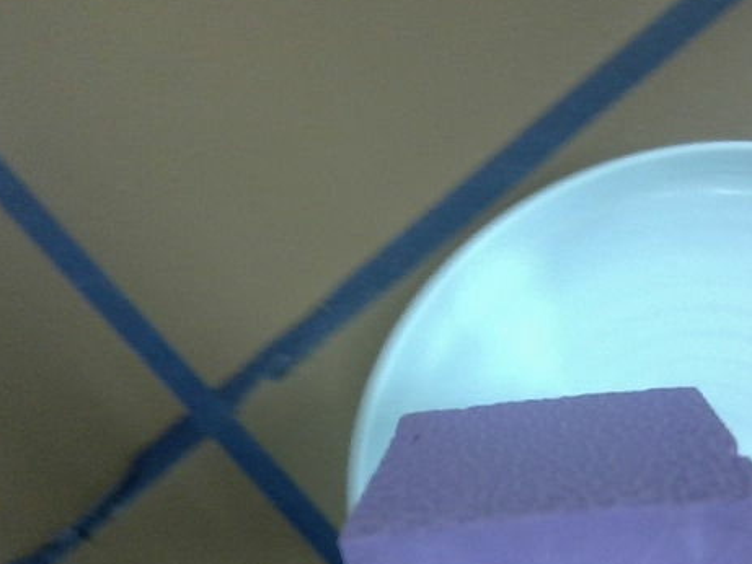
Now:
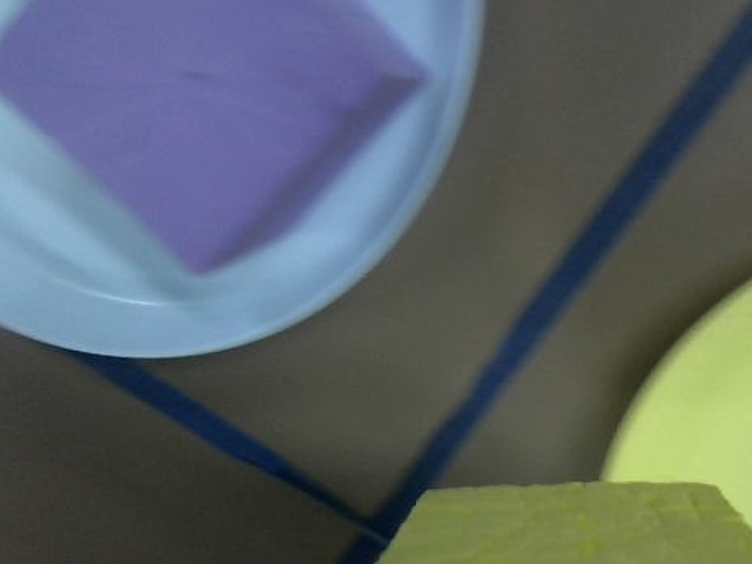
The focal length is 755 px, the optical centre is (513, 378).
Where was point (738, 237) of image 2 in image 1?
out of view
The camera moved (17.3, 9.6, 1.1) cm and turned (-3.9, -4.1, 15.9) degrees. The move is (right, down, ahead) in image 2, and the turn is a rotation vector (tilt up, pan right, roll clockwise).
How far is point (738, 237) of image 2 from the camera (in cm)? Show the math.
Same point in image 1: out of view, so can't triangulate
Estimated depth ≈ 21.6 cm
